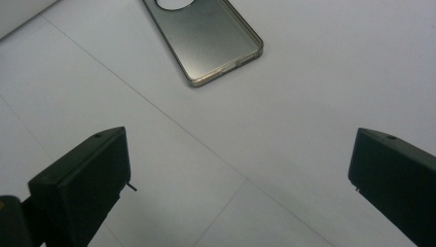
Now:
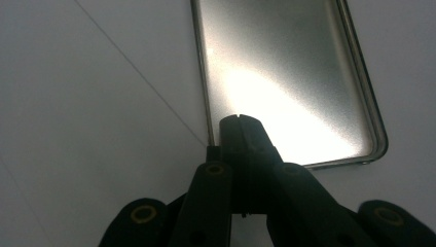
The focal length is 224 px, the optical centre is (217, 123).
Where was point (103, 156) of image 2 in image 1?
[99, 124]
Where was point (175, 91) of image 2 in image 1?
[141, 84]
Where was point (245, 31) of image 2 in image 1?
[178, 49]
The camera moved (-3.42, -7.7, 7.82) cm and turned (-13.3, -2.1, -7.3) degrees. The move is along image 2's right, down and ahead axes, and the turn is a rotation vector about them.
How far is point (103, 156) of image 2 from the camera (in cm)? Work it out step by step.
Same point in image 1: (99, 124)
Lens distortion: small
Without the rotation = (99, 124) rotated by (13.3, 2.1, 7.3) degrees = (110, 57)
Disparity in y = 57 - 156 = -99 px
Pixels from centre = 57 - 123 = -66 px
Depth = (focal length · move down - pixels from centre · move ahead) / disparity = (224 · (-7.7) - (-66) · 7.82) / (-99) = (-1724.8 - (-516.12)) / (-99) = -1208.68 / (-99) = 12.2 cm
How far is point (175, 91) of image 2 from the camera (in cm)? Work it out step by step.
Same point in image 1: (141, 84)
Lens distortion: small
Without the rotation = (141, 84) rotated by (13.3, 2.1, 7.3) degrees = (154, 18)
Disparity in y = 18 - 91 = -73 px
Pixels from centre = 18 - 123 = -105 px
Depth = (focal length · move down - pixels from centre · move ahead) / disparity = (224 · (-7.7) - (-105) · 7.82) / (-73) = (-1724.8 - (-821.1)) / (-73) = -903.7 / (-73) = 12.4 cm
